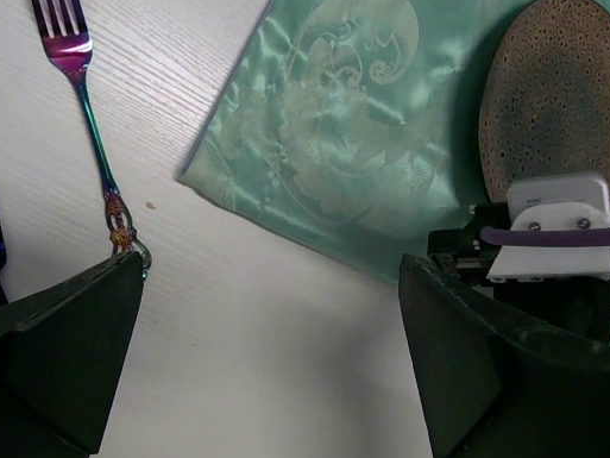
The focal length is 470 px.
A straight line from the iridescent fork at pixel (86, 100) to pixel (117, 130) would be 1.0 inches long.
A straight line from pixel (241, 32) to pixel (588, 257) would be 9.6 inches long.
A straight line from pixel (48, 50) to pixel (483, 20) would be 13.2 inches long.
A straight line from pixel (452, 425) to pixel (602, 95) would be 19.3 inches long.
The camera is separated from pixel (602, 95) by 18.7 inches.
